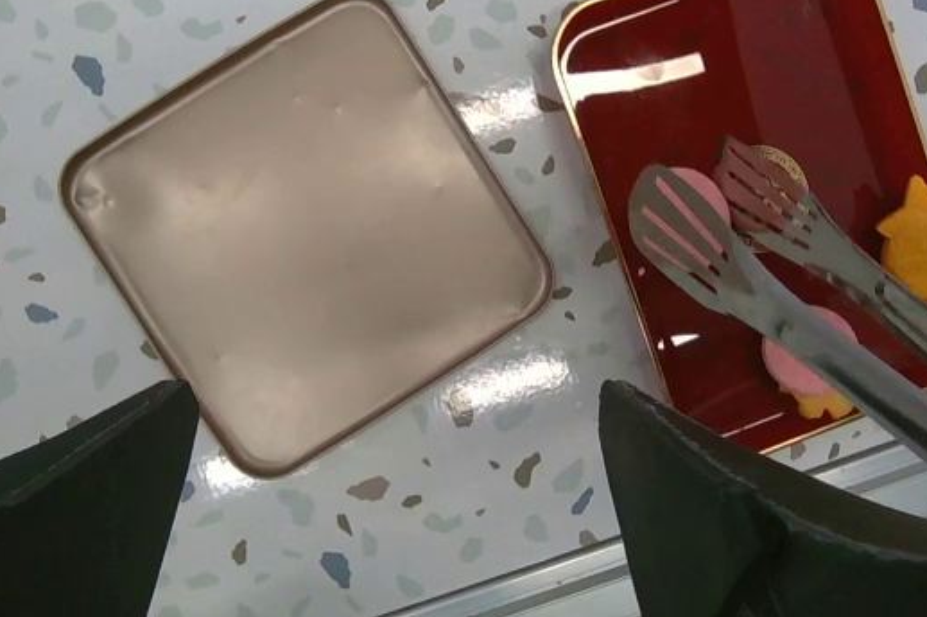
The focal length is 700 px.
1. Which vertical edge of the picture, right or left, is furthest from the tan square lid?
right
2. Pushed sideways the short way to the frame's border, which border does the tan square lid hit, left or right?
left
